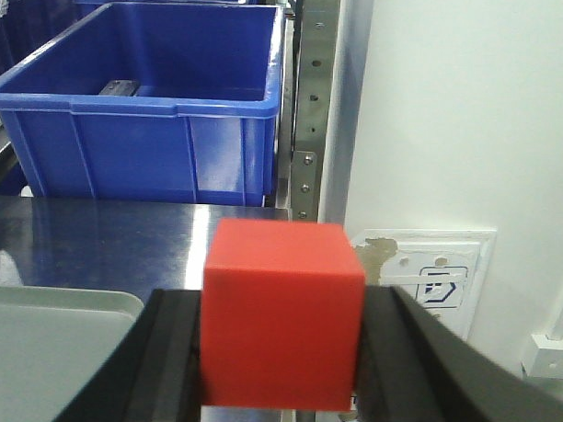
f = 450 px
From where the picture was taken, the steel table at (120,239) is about 0.510 metres away.
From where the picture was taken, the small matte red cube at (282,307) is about 0.094 metres away.
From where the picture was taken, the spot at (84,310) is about 0.407 metres away.
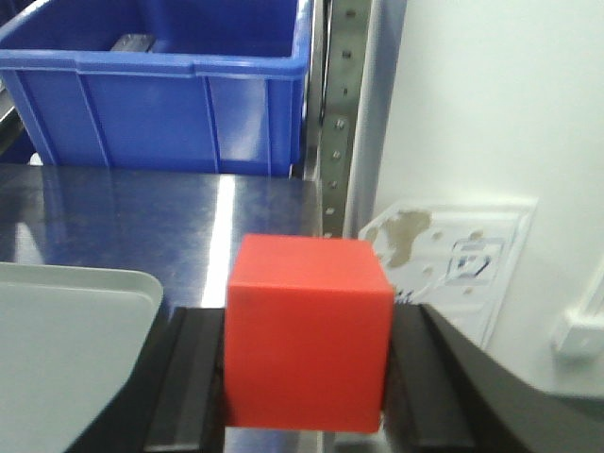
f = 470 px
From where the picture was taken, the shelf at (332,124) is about 0.641 metres away.
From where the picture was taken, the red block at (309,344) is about 0.093 metres away.
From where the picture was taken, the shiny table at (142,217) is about 0.481 metres away.
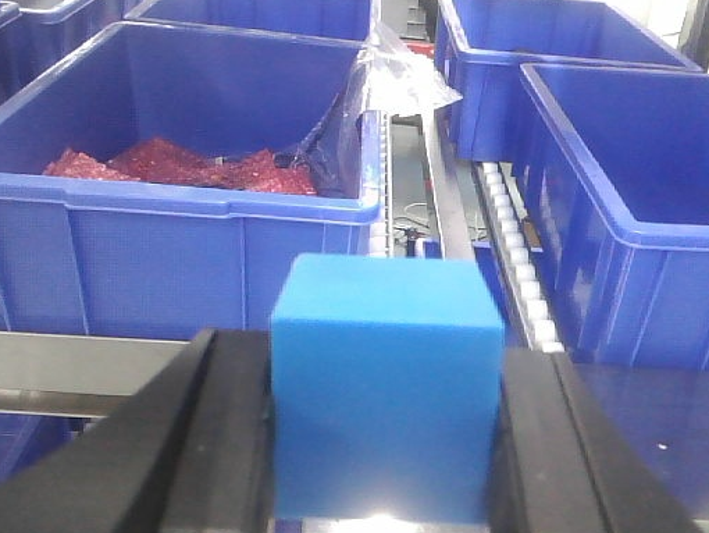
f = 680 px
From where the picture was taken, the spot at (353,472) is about 0.109 metres away.
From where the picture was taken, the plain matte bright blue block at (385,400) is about 0.101 metres away.
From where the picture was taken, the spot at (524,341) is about 0.709 metres away.
